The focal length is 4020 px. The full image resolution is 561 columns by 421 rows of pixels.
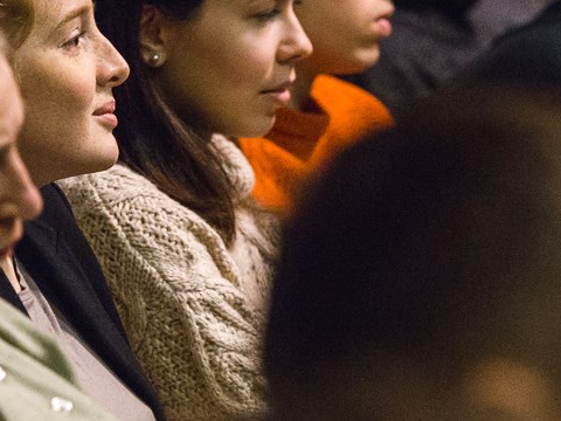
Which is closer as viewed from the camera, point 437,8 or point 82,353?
point 82,353

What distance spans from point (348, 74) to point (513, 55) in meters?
0.35

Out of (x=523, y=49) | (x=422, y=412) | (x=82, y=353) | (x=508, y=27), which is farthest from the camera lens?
(x=508, y=27)

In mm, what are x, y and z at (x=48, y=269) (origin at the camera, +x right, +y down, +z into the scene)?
(-245, 62, 4243)

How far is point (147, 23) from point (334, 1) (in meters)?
0.82

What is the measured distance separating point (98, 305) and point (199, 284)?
17cm

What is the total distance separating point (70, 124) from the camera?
163 inches

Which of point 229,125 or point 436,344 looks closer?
point 436,344

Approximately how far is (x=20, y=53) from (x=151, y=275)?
1.47 feet

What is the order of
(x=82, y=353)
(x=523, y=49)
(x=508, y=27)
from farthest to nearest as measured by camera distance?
(x=508, y=27) → (x=523, y=49) → (x=82, y=353)

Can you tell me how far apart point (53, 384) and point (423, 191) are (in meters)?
1.64

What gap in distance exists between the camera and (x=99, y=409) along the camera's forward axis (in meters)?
3.64

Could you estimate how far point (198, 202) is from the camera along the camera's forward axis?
4.70 m

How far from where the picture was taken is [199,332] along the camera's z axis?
4427mm

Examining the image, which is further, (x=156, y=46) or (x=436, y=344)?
(x=156, y=46)

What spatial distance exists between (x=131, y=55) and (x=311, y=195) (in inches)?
108

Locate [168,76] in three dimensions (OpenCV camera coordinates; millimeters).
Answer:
(-136, -163, 4883)

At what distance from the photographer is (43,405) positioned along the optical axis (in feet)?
11.5

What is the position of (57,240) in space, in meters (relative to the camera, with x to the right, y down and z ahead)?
(-0.24, 0.03, 4.32)

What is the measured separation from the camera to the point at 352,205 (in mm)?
2023

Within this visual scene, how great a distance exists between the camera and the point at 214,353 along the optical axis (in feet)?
14.5

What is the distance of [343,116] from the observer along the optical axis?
574 cm

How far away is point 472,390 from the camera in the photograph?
191cm
